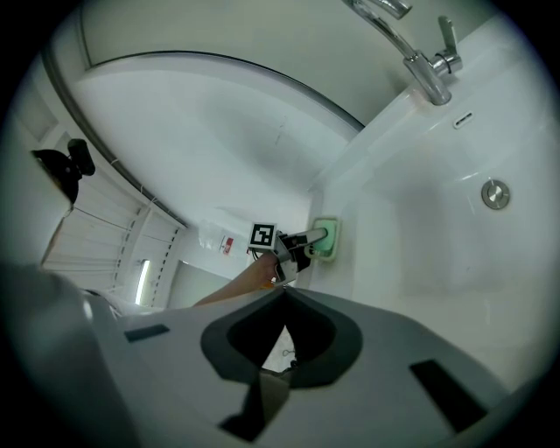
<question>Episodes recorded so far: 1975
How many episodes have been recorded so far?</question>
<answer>1975 episodes</answer>
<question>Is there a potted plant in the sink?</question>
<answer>No, there isn't.</answer>
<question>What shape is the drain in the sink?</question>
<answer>The drain is round.</answer>
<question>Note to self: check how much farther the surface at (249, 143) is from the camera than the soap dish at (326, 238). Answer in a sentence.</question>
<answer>The offset in depth of the surface at (249, 143) relative to the soap dish at (326, 238) is 11.0 centimetres.</answer>
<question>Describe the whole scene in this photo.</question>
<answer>A wide, fisheye view looks down on a white sink with a shiny metal faucet and a drain. Near the middle, a hand holds a gripper with a black-and-white square marker beside a small green dish on the sink's edge. A large grey gripper fills the bottom of the picture, and the room around it is mostly white.</answer>
